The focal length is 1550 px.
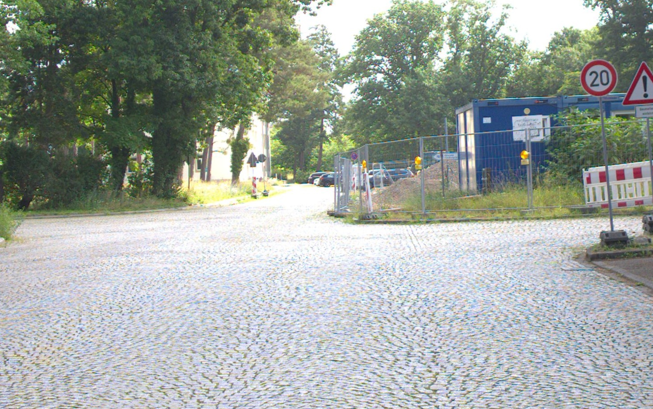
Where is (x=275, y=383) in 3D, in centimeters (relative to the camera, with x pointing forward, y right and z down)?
(1094, -36, 125)

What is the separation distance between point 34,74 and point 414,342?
6138 cm

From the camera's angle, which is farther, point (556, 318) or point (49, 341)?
point (556, 318)

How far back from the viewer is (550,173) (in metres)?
41.4

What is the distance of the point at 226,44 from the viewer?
7784 centimetres

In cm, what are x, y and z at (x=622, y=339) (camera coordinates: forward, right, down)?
(1351, 259, 118)

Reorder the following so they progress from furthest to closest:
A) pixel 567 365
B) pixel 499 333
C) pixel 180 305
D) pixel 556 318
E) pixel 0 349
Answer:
pixel 180 305
pixel 556 318
pixel 499 333
pixel 0 349
pixel 567 365

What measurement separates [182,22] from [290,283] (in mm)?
52929

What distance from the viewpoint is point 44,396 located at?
1033 centimetres

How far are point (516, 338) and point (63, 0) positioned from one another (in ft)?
192

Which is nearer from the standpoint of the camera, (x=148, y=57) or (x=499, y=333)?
(x=499, y=333)

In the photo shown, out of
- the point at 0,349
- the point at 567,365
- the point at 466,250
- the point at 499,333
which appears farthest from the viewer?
the point at 466,250

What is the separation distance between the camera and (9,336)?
14.1 meters

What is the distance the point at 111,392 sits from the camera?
10650 millimetres

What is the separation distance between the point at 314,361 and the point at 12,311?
233 inches

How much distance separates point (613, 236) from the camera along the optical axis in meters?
29.2

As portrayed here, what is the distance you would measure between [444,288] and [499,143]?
920 inches

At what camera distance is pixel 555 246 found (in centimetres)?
2765

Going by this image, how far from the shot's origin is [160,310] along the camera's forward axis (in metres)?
16.5

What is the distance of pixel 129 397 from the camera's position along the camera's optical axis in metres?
10.3

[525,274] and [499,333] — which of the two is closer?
[499,333]

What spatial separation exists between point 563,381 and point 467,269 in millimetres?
11861

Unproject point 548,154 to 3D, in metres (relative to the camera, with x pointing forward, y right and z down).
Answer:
(41.88, 6.03, -1.34)
